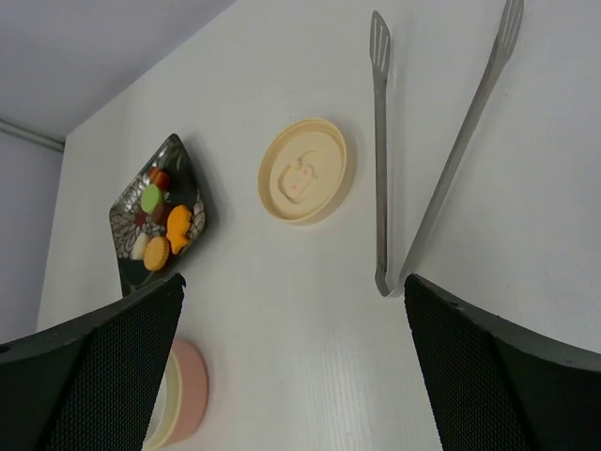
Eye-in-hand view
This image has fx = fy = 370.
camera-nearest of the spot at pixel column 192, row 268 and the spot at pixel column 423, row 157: the spot at pixel column 423, row 157
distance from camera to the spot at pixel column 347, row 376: 322 millimetres
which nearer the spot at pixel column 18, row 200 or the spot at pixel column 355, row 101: the spot at pixel column 355, row 101
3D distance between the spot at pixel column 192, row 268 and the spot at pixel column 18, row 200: 601 millimetres
